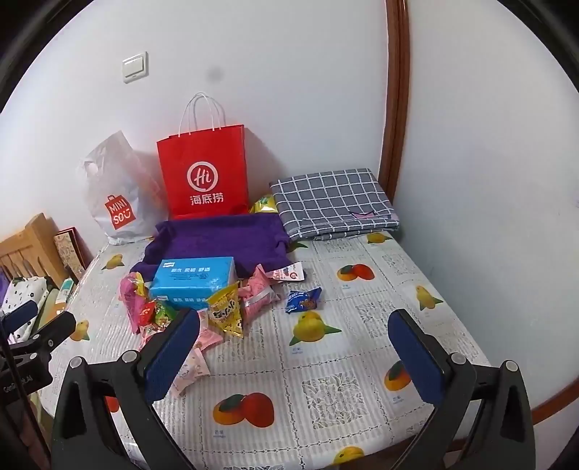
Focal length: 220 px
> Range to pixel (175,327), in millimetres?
Pixel (175,327) sits about 86 mm away.
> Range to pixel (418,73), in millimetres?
Pixel (418,73) sits about 434 mm away.
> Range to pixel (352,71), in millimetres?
Pixel (352,71) sits about 506 mm away.
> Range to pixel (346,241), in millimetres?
Pixel (346,241) sits about 557 mm away.
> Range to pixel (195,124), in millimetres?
Pixel (195,124) sits about 528 mm away.
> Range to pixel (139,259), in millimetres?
Pixel (139,259) sits about 484 mm away.
